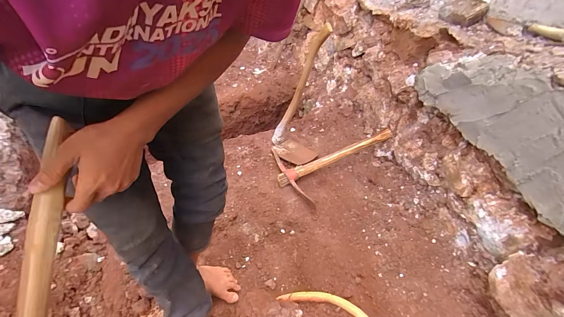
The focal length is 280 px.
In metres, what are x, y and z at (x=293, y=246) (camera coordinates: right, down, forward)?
(0.044, 0.335, 1.059)

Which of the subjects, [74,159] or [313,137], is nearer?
[74,159]

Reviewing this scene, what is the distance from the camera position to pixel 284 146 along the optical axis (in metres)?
1.531

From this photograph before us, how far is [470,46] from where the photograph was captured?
1127 millimetres

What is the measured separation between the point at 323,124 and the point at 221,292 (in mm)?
1106

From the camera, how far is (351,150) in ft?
4.520

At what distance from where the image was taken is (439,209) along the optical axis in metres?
1.158

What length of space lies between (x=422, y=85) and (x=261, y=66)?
1.169 meters

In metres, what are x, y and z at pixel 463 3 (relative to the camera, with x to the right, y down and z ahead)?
(0.769, -0.656, 1.186)

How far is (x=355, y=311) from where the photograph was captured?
748 millimetres

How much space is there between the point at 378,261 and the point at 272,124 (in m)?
1.238

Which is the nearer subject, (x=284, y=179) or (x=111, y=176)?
(x=111, y=176)

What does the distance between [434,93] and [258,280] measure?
3.397 feet

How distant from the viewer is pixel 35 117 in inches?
16.47

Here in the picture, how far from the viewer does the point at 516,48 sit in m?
1.037

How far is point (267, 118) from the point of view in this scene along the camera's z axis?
194.5cm

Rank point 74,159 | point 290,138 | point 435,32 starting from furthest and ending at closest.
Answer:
point 290,138 → point 435,32 → point 74,159

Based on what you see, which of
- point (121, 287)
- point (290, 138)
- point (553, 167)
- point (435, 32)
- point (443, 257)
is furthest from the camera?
point (290, 138)

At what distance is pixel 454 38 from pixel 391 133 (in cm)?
47.4

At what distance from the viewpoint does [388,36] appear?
1438 millimetres

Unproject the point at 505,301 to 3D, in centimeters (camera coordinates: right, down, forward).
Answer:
(62.6, 39.8, 78.1)

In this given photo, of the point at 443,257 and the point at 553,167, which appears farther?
the point at 443,257

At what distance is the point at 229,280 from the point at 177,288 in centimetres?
29.1
